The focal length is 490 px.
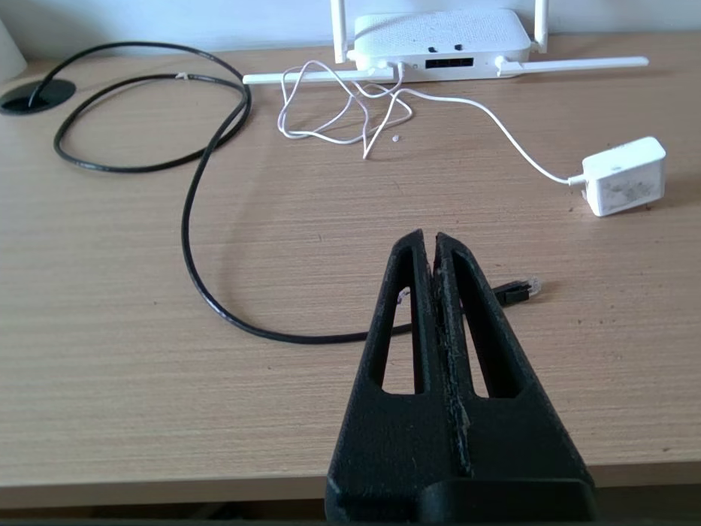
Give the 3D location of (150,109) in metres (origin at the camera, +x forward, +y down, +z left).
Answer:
(0.550, -0.166, 0.215)

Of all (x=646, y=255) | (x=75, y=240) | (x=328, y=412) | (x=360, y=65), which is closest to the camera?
(x=328, y=412)

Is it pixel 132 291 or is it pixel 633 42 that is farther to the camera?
pixel 633 42

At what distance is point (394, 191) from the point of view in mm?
424

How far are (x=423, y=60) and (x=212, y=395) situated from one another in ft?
1.329

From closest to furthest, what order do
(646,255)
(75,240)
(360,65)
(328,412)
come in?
(328,412), (646,255), (75,240), (360,65)

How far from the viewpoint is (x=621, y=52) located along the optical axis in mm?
541

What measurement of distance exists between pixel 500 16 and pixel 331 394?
48.0 centimetres

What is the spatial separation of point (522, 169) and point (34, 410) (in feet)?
1.341

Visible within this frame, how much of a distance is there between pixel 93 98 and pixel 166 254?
0.943 ft

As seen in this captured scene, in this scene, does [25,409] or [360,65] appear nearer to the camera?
[25,409]

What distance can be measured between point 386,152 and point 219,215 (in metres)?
0.160

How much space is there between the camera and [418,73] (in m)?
0.534

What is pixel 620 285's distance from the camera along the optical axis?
1.114 feet

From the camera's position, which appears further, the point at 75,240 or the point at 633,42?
the point at 633,42

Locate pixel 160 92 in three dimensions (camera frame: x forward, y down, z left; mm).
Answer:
(579, -195, 215)

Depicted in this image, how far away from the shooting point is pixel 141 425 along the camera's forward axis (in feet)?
1.015

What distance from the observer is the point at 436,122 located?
0.480 metres

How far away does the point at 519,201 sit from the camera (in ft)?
1.325

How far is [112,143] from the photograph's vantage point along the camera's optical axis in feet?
1.664

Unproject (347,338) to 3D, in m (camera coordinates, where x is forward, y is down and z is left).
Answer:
(0.328, 0.051, 0.001)

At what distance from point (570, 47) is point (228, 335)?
0.505m

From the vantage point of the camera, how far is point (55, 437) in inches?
12.24
